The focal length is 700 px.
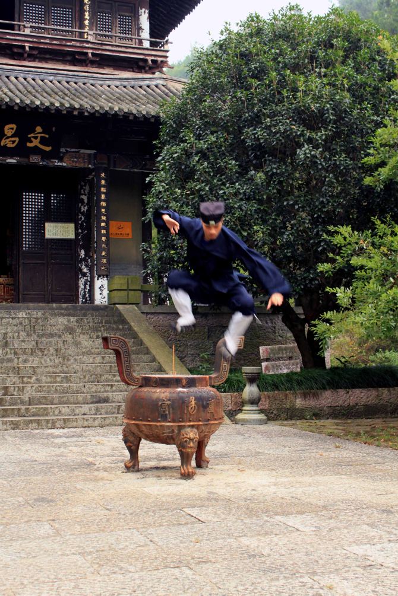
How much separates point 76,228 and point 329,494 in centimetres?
1261

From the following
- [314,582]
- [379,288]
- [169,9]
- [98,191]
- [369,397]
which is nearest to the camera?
[314,582]

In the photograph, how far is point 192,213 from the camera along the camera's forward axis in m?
11.6

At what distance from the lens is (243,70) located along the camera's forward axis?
1192cm

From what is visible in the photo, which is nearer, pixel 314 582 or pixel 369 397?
pixel 314 582

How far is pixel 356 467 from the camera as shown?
7102 millimetres

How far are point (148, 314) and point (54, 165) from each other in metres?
4.18

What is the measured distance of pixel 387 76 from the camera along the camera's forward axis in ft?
38.5

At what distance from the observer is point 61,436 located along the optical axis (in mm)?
9266

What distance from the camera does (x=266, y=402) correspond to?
462 inches

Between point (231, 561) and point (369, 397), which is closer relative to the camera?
point (231, 561)

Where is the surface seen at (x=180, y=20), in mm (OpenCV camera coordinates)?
(-579, -8607, 21719)

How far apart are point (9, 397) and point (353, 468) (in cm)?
569

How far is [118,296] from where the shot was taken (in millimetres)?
14961

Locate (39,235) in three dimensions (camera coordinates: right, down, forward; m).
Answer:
(-3.90, -1.54, 17.16)

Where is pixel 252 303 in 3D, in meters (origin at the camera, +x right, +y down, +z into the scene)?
(0.43, 0.05, 5.68)

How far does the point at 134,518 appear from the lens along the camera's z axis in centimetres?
490

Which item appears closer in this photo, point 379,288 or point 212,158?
point 379,288

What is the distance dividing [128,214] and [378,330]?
9669mm

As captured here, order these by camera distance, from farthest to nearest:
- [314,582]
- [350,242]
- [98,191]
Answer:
[98,191], [350,242], [314,582]

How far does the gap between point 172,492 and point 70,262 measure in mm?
12066

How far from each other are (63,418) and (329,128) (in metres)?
6.10

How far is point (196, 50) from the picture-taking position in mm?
12719
